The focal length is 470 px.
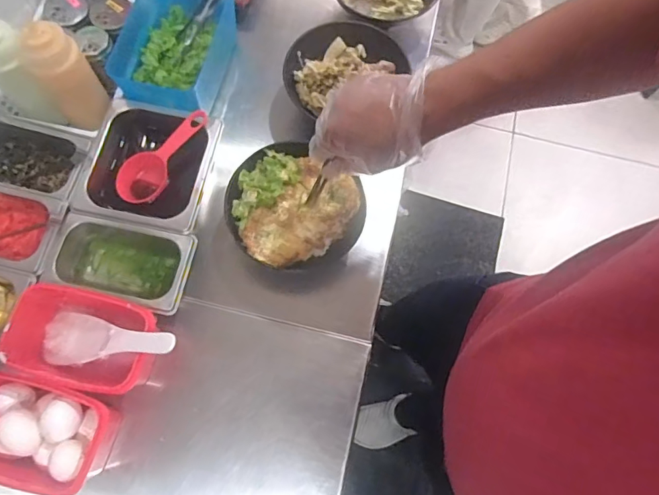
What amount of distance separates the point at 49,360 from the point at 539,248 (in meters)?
1.429

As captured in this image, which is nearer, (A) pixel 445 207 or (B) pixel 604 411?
(B) pixel 604 411

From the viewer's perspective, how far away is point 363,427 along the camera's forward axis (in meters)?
1.277

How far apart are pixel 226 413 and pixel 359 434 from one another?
0.768m

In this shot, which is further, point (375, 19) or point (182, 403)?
point (375, 19)

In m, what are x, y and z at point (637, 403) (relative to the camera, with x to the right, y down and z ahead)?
(0.153, 0.078, 0.237)

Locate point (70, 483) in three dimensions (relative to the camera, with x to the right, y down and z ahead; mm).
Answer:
(-273, 248, 496)

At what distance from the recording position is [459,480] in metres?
0.421

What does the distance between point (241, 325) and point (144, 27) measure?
0.469 m

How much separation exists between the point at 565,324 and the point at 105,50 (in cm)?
66.8

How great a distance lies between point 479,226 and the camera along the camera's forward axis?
60.73 inches

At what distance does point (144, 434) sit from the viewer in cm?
59.0

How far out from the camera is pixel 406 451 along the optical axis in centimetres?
129.2

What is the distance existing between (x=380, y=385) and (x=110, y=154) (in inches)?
37.16

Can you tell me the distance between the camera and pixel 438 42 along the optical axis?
1712 mm

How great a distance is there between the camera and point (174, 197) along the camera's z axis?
0.674 metres

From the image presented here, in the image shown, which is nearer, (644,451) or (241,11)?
(644,451)

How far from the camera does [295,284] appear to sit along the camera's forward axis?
2.268 feet

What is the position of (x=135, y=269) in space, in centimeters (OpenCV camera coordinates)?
(-26.2, 2.9, 63.8)

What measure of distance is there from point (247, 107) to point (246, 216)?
0.719ft

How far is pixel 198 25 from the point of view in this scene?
0.709 meters

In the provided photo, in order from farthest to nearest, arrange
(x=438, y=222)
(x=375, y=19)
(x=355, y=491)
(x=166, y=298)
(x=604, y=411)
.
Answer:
(x=438, y=222) > (x=355, y=491) > (x=375, y=19) > (x=166, y=298) > (x=604, y=411)

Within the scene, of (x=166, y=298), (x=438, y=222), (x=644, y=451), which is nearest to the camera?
(x=644, y=451)
